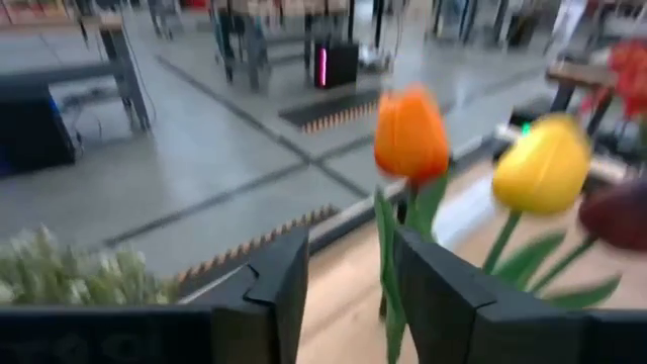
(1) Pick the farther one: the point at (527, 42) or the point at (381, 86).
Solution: the point at (527, 42)
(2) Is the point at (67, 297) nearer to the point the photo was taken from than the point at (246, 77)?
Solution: yes
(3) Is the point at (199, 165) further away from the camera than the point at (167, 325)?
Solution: yes
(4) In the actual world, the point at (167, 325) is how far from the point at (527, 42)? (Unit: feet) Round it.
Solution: 21 ft
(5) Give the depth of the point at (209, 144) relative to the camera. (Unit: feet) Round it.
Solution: 8 ft
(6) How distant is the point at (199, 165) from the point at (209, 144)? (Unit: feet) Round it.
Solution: 1 ft
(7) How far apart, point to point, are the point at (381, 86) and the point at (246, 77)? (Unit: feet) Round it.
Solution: 5 ft
